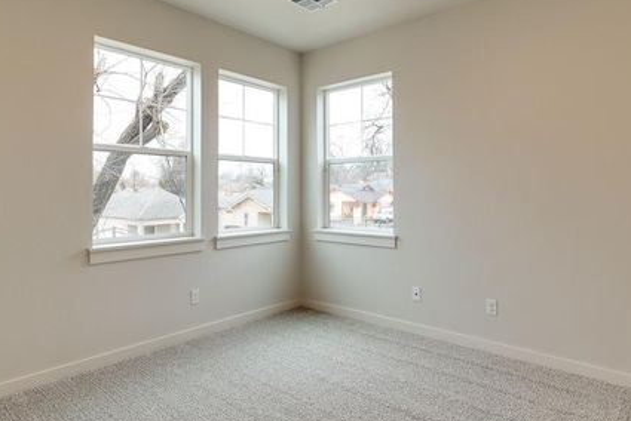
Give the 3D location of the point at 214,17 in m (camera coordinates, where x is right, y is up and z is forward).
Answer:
(-0.82, 1.57, 3.32)

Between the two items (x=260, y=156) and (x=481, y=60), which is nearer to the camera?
(x=481, y=60)

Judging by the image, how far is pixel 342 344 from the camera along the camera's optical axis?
331 cm

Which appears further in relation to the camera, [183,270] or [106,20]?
[183,270]

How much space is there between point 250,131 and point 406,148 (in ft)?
4.68

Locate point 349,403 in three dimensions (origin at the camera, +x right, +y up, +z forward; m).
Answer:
(0.18, -1.06, 2.43)

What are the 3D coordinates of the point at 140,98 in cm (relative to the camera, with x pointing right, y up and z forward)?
(-131, 84, 308)

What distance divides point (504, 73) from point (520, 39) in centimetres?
24

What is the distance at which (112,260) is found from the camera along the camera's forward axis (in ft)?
9.32

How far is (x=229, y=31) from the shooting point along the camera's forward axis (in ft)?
11.6

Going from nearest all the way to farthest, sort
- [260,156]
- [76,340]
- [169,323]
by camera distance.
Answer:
[76,340] → [169,323] → [260,156]

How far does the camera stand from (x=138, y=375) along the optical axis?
270 cm

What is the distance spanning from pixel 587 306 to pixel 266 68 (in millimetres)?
3087

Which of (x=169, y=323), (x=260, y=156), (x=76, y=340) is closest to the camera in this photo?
(x=76, y=340)

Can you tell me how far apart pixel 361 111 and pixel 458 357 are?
86.5 inches

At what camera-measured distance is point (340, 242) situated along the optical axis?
4.01 meters

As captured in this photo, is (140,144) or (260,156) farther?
(260,156)

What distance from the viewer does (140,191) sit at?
3.11m

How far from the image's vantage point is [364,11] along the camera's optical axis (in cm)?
325

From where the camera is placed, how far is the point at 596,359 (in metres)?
2.81

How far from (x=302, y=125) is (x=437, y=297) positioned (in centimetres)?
206

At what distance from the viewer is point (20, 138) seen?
2.39 metres

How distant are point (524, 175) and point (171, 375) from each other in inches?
106
